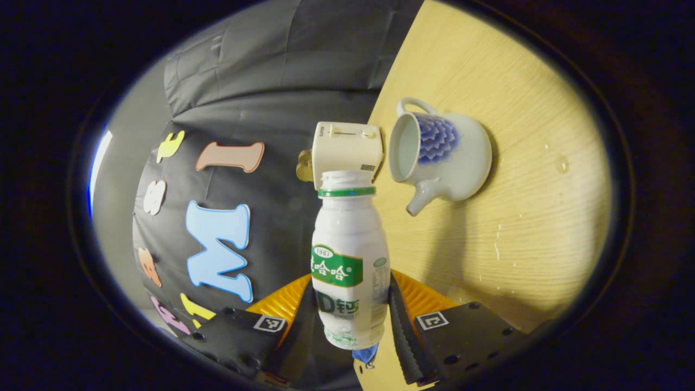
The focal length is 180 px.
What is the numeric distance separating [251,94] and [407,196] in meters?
0.854

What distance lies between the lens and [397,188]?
33.4 cm

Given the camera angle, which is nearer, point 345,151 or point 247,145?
point 345,151

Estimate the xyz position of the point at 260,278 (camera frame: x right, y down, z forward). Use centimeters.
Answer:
(-28.2, 28.1, 43.8)

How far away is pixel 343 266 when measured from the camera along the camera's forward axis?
8.9cm

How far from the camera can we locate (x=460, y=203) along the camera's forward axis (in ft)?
0.540

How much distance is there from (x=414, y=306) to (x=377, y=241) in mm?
50

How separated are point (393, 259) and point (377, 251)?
244 mm

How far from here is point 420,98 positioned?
0.241m

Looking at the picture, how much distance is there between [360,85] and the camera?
0.623 metres

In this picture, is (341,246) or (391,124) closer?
(341,246)

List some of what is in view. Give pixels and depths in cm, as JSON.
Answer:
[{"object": "toaster", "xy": [342, 144], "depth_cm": 38.4}]

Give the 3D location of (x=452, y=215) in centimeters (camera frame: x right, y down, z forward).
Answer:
(11.5, 2.2, 17.4)

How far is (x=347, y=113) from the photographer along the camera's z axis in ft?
2.225

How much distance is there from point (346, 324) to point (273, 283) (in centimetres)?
46.3

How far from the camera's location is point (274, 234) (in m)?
0.488

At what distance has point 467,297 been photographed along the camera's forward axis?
118 millimetres

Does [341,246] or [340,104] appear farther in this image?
[340,104]
